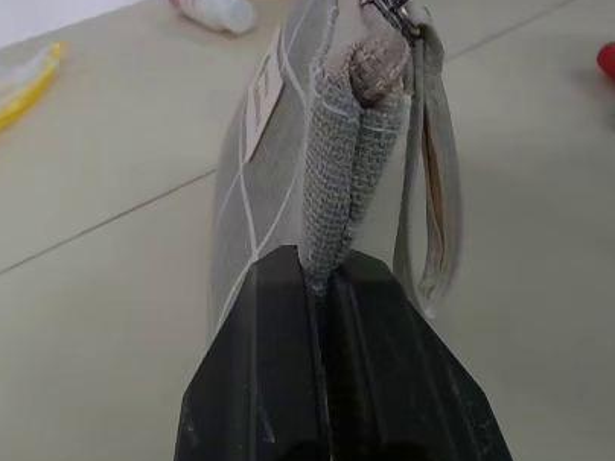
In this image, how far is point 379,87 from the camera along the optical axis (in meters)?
0.077

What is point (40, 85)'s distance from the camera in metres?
0.429

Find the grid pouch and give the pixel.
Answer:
(294, 136)

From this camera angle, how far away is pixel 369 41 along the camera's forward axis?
0.268ft

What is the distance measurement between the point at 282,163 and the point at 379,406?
8.5 centimetres

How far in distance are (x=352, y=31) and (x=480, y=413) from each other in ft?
0.175

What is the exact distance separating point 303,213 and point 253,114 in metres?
0.082

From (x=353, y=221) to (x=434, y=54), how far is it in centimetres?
4.3

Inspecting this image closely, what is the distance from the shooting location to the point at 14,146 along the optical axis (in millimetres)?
369

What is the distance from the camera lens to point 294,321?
7.1 centimetres

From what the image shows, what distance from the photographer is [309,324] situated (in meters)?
0.072

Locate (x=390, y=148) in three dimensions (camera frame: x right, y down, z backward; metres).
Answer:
(0.011, -0.011, -0.079)

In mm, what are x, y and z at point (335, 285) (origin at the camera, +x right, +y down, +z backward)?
(3, 7, -78)

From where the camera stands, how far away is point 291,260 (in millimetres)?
82

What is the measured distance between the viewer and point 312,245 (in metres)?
0.081
